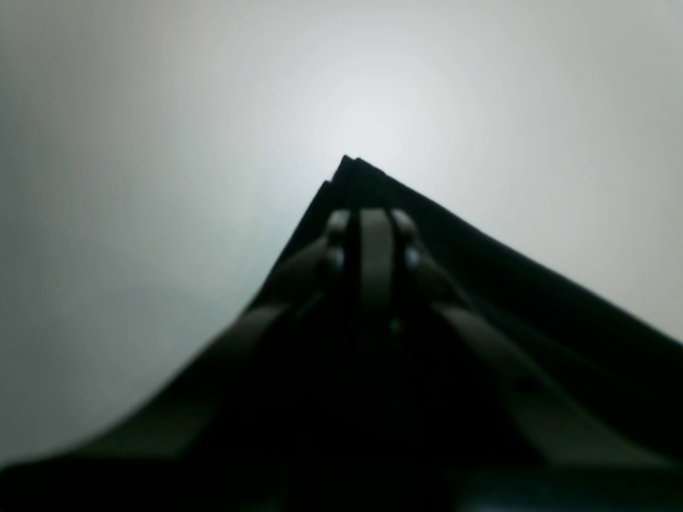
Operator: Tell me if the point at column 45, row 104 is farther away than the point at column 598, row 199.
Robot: No
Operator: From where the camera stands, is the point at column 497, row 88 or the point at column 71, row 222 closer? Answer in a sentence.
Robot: I'd say the point at column 71, row 222.
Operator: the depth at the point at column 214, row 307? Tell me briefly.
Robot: Maybe 19.9 cm.
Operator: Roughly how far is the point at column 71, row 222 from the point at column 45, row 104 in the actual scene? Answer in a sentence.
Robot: That's roughly 5.8 cm.
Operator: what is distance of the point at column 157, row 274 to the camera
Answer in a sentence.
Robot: The point at column 157, row 274 sits about 19.7 cm away.
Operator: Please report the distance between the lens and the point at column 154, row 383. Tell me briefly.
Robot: Roughly 19.3 cm.
